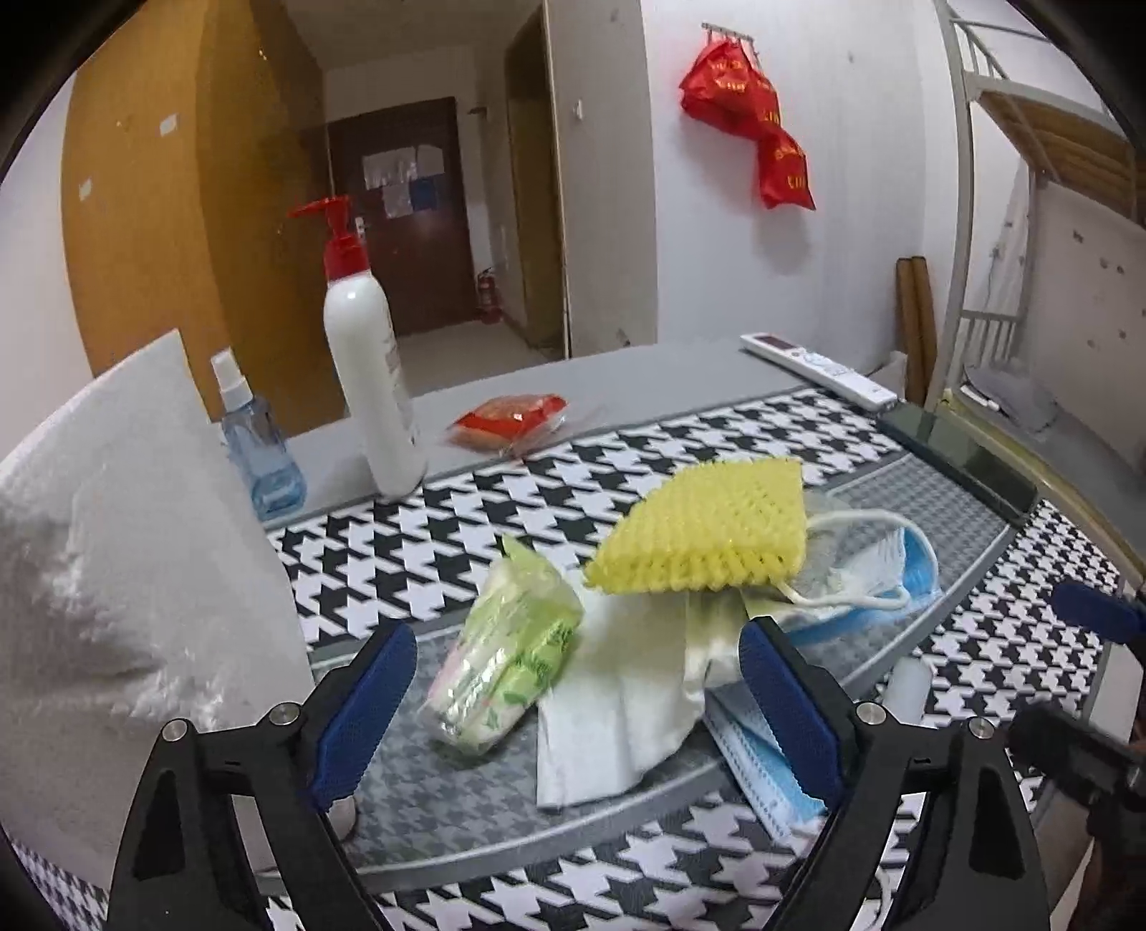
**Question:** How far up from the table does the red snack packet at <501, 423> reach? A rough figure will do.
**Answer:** 3 centimeters

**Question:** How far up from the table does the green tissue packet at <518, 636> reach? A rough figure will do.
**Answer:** 4 centimeters

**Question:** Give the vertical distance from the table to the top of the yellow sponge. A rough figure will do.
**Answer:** 8 centimeters

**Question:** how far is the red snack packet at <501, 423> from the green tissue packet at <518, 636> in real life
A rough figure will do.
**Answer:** 19 centimeters

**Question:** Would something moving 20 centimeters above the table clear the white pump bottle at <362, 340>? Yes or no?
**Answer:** yes

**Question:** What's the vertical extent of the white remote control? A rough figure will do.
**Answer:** 2 centimeters

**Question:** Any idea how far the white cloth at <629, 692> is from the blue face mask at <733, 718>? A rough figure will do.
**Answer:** 4 centimeters

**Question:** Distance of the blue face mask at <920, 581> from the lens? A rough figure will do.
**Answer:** 10 centimeters

